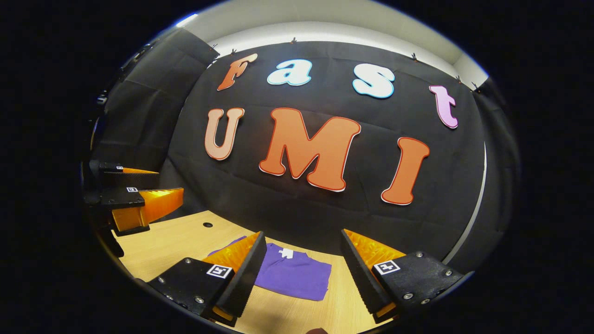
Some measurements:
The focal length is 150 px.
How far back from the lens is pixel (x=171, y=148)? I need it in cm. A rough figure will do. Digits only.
29

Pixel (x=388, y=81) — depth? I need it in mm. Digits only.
188

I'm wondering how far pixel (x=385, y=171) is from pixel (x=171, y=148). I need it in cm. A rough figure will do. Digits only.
50

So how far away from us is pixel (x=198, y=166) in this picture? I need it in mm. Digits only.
299

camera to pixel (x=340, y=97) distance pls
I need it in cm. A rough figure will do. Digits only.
21

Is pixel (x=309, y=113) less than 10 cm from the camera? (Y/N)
N

